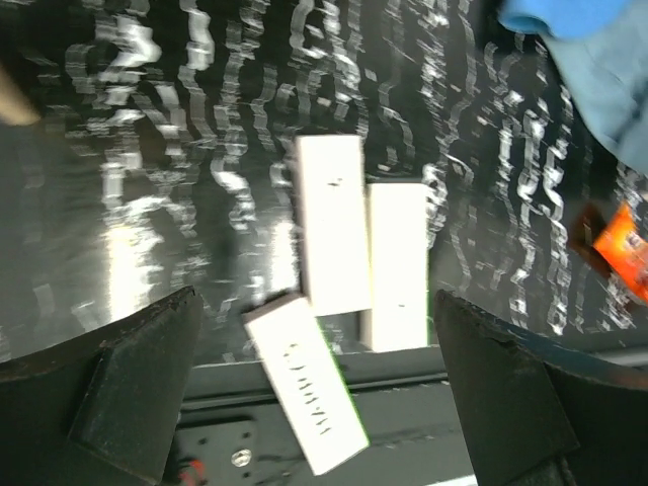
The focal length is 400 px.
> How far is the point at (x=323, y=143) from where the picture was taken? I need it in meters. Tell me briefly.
The point at (x=323, y=143) appears at a camera distance of 0.358 meters.
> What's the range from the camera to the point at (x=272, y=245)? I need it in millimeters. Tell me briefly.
Seen from the camera, the point at (x=272, y=245) lies at a depth of 386 millimeters.
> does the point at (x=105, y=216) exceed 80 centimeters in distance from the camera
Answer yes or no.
no
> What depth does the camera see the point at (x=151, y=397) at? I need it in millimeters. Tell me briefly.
The estimated depth of the point at (x=151, y=397) from the camera is 103 millimeters.
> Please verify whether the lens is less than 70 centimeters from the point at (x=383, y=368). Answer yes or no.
yes
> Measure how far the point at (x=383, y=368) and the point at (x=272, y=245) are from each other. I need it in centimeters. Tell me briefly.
A string stretched from the point at (x=383, y=368) to the point at (x=272, y=245) would measure 18.5 centimeters.
